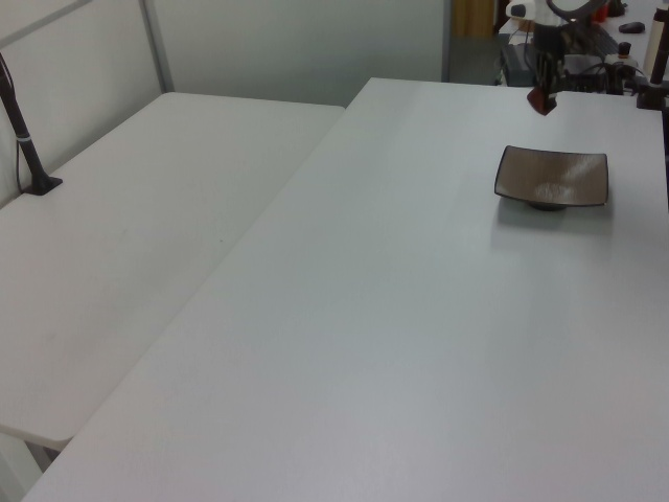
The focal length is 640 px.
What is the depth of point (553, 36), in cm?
118.5
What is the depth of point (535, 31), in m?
1.210
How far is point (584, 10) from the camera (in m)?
1.026
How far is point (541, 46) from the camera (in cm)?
121.0
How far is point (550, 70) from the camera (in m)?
1.241
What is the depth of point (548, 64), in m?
1.238
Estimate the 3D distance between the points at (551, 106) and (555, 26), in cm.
17.3
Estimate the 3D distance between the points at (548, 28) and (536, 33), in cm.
2.2
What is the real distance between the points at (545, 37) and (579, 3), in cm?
17.8
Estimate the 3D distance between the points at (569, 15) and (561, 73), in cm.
18.4
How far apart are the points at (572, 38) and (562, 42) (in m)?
0.023
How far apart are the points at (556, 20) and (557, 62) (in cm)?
8.6
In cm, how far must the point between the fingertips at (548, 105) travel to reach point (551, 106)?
1.9
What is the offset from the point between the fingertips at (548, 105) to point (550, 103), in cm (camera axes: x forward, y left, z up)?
-2.4, 0.4, -0.1
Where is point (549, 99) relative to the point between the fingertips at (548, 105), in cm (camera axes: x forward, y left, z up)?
-2.9, 0.8, 0.4
